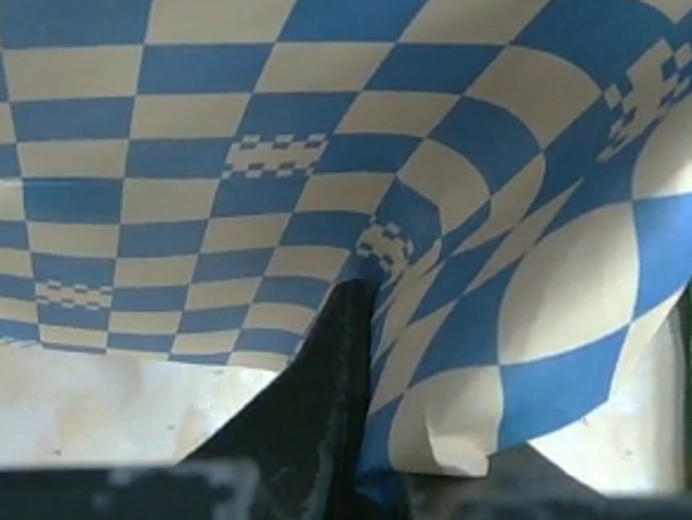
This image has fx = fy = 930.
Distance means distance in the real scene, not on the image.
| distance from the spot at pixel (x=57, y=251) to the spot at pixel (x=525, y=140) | 7.7cm. |
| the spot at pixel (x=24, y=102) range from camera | 9.2cm. |
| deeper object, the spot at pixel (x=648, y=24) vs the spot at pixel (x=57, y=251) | The spot at pixel (x=57, y=251). |
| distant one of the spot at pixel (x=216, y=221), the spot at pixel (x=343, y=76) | The spot at pixel (x=216, y=221). |
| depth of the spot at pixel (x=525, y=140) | 8.9cm. |
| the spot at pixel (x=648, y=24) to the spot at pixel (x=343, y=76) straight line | 2.9cm. |
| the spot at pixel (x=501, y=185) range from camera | 9.3cm. |
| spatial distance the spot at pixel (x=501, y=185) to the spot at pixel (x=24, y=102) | 4.9cm. |
